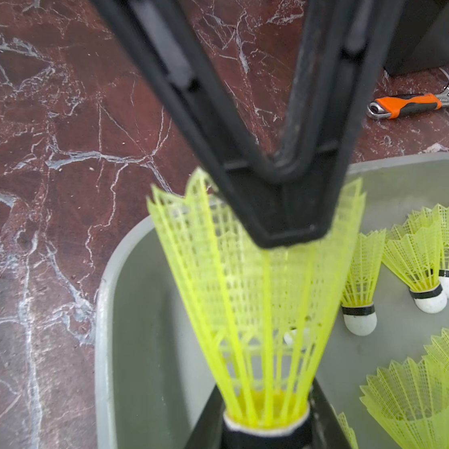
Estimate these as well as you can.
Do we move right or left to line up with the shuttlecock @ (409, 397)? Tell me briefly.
Right, that's it.
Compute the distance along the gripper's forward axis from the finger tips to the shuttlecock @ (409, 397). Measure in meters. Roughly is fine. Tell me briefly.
About 0.08 m, forward only.
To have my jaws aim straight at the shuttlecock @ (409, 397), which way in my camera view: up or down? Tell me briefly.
Looks like down.
